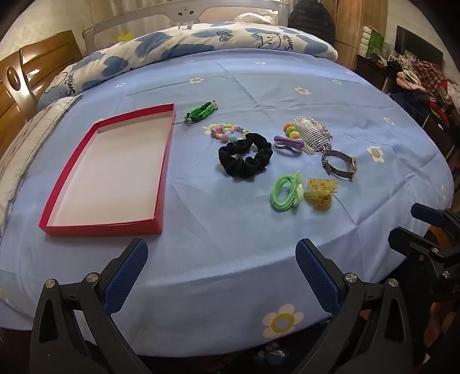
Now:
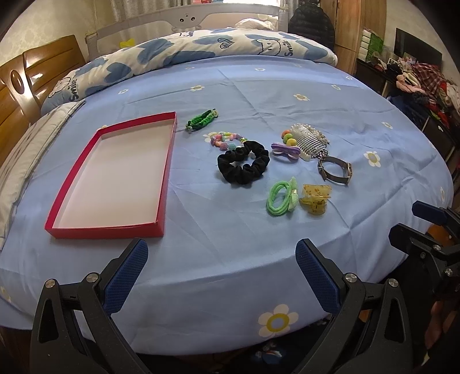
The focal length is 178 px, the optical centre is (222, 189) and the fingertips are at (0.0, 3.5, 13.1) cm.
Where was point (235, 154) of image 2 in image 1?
[237, 146]
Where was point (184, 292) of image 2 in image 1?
[185, 293]
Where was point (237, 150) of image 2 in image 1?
[239, 142]
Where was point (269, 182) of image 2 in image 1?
[273, 176]
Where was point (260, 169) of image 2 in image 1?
[263, 162]
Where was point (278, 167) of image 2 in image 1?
[282, 160]
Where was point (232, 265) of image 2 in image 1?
[236, 264]
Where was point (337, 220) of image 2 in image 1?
[343, 216]
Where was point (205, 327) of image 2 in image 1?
[207, 330]
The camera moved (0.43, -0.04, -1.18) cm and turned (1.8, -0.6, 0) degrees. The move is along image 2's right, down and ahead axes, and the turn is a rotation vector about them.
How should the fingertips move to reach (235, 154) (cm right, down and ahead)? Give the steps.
Same point in image 1: (237, 146)
Lens distortion: small
With the camera's turn undone = (237, 146) rotated by (-1.8, 0.6, 0) degrees = (239, 152)
Disparity in x = 239 - 235 = 4 px, too small to triangulate
Depth ≈ 25.6 cm
Right of the camera = (x - centre x) · depth / focal length = (235 - 222) · 25.6 / 178 = 1.9 cm
Down from the camera = (y - centre y) · depth / focal length = (154 - 189) · 25.6 / 178 = -5.0 cm
From the fingertips = (right, down, depth) - fingertips = (1.9, -5.0, 25.6) - (0.0, 3.5, 13.1) = (1.9, -8.5, 12.5) cm
Is that point where the fingertips would close? no
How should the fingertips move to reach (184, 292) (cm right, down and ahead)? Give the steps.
Same point in image 1: (185, 293)
Lens distortion: too large to triangulate
Depth ≈ 15.3 cm
Right of the camera ≈ -3.8 cm
Down from the camera ≈ 10.2 cm
From the fingertips = (right, down, depth) - fingertips = (-3.8, 10.2, 15.3) - (0.0, 3.5, 13.1) = (-3.8, 6.7, 2.2) cm
Is that point where the fingertips would close? no
